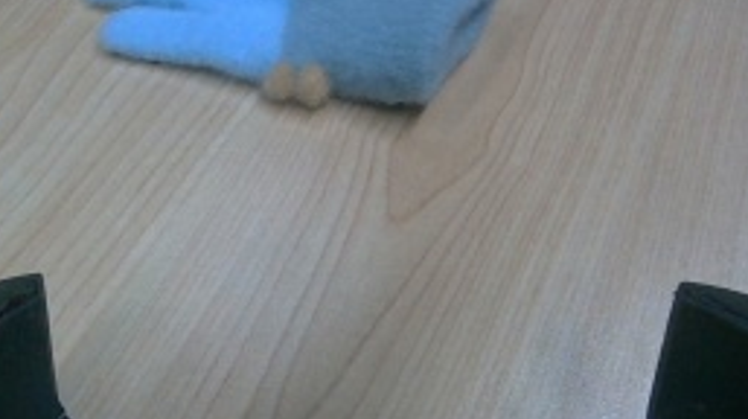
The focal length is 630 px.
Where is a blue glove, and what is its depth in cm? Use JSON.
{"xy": [312, 13], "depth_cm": 17.6}
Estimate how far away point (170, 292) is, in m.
0.145
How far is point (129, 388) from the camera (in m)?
0.133
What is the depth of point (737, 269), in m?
0.140
